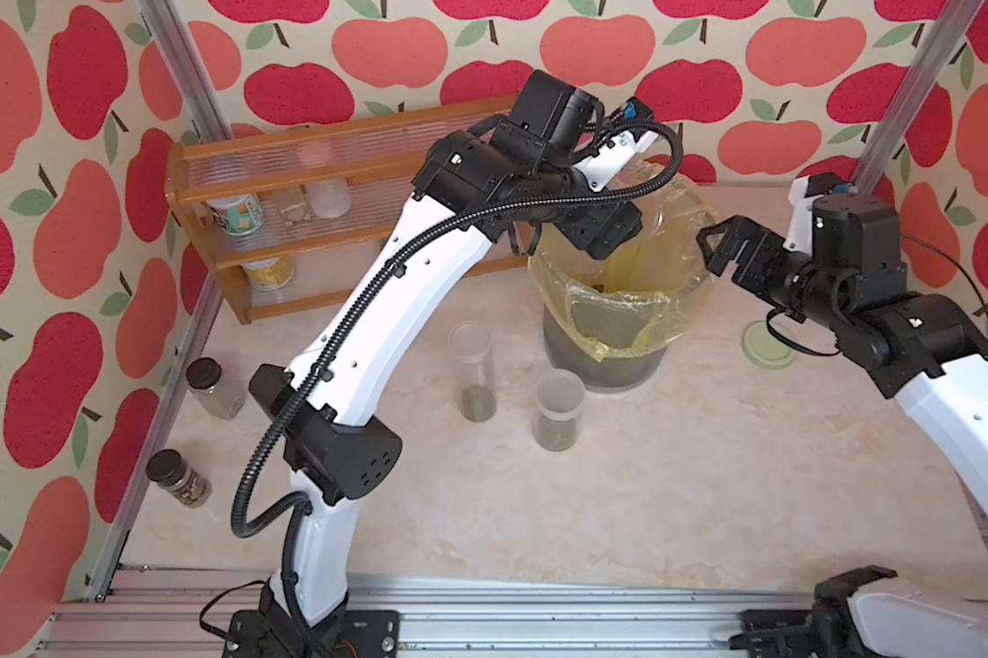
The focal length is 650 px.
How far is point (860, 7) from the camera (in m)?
1.00
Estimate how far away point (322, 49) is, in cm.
105.0
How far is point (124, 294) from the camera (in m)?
0.91
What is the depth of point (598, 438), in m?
0.92
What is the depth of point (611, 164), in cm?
62.9
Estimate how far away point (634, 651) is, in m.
0.76
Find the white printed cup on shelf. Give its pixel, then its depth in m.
(238, 216), 0.930 m
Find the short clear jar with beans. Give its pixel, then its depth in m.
(559, 411), 0.827 m
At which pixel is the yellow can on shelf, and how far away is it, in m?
(269, 279), 1.044 m
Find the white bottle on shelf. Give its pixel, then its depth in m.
(328, 195), 0.967 m
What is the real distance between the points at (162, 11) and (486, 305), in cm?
66.2
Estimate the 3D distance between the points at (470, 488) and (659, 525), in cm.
25.4
